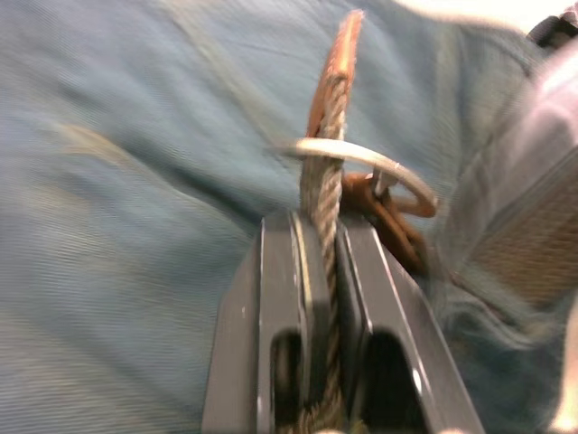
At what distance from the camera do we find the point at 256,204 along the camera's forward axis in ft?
0.475

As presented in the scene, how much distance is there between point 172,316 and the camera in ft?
0.384

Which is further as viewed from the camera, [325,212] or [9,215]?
[9,215]

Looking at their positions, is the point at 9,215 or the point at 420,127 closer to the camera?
the point at 9,215

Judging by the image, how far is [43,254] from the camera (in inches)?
4.57

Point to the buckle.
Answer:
(379,166)

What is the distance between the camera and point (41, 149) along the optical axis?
13.3cm

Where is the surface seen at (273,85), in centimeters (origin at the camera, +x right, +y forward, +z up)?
(-0.9, 19.0, 7.0)

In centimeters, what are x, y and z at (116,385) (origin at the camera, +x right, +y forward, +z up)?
(-5.1, 10.4, -5.0)

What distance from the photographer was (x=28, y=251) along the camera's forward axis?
11.5cm

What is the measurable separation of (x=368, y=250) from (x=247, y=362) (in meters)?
0.030

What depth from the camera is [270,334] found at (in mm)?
55

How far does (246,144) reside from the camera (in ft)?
0.531

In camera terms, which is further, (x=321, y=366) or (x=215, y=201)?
(x=215, y=201)

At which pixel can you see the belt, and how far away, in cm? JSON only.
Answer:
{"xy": [327, 136], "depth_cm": 7.7}

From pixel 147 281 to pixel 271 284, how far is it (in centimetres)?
7.5

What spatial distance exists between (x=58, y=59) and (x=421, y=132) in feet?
0.603

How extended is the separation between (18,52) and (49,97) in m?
0.029

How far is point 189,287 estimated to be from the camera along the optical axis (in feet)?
0.402
